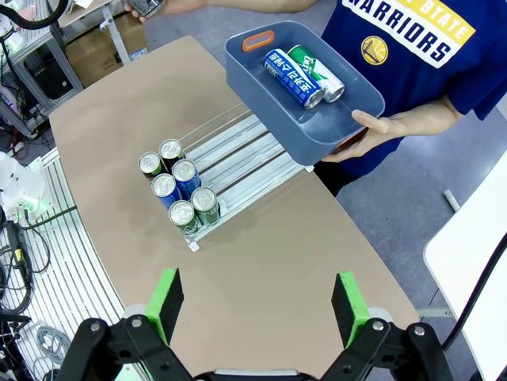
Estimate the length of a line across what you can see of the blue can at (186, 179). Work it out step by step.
Actual span ≈ 4.8 cm
Edge pixels: (177, 183), (198, 174)
Span in pixels = √((198 - 177)² + (183 - 174)²) = 23 px
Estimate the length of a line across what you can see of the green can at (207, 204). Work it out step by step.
Actual span ≈ 4.6 cm
Edge pixels: (196, 210), (216, 200)
Span in pixels = √((216 - 196)² + (210 - 200)²) = 22 px
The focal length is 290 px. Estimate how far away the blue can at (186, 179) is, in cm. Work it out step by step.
Depth = focal length × actual span / span in pixels = 290 × 4.8 / 23 = 60.5 cm
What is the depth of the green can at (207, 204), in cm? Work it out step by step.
Depth = focal length × actual span / span in pixels = 290 × 4.6 / 22 = 60.6 cm
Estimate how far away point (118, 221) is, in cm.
68.6
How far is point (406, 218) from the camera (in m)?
1.666
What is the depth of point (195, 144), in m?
0.767
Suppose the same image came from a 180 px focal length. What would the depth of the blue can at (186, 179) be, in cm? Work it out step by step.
Depth = focal length × actual span / span in pixels = 180 × 4.8 / 23 = 37.6 cm
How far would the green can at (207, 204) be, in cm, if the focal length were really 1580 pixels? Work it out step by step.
Depth = focal length × actual span / span in pixels = 1580 × 4.6 / 22 = 330.4 cm
